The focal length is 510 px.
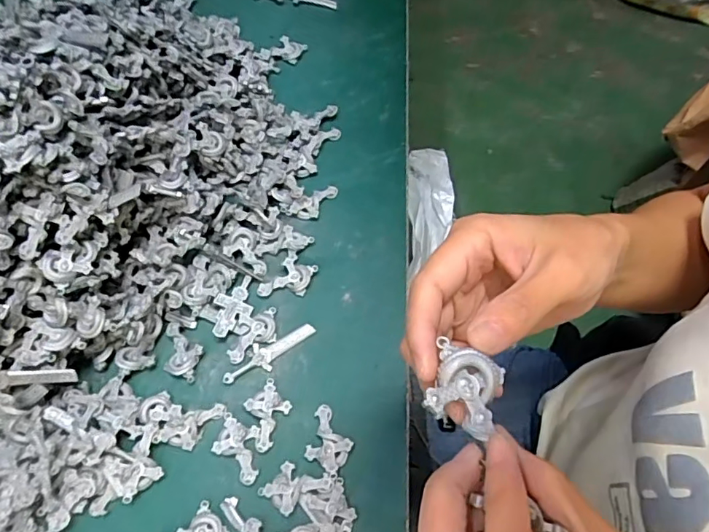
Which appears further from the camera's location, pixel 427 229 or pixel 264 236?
pixel 427 229

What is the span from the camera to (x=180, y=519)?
366mm

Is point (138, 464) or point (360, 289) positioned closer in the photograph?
point (138, 464)

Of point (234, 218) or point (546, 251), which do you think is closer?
point (546, 251)

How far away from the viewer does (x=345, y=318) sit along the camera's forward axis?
1.397ft

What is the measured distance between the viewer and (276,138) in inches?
19.51

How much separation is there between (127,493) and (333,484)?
0.462ft

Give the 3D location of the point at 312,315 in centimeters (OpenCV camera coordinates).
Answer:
(-3.4, 4.1, 42.6)

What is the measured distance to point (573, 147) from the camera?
4.745 ft

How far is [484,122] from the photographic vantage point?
1.48 metres

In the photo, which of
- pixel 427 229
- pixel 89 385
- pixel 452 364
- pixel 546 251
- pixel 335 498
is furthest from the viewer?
pixel 427 229

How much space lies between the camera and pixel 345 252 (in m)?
0.46

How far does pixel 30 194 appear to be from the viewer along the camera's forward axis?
1.216ft

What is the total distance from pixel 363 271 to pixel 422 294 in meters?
0.24

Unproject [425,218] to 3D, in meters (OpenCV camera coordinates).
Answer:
(0.128, -0.085, 0.908)

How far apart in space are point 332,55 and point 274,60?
0.209 ft

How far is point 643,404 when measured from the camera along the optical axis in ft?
0.81

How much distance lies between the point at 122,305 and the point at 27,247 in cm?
7.6

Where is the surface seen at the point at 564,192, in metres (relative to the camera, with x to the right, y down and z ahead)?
(0.590, -0.208, 1.400)

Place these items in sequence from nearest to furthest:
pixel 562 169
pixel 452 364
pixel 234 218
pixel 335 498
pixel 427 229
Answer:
pixel 452 364 → pixel 335 498 → pixel 234 218 → pixel 427 229 → pixel 562 169

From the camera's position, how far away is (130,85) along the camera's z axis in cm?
43.6

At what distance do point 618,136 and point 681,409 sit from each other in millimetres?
1471

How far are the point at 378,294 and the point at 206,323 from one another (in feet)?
0.47
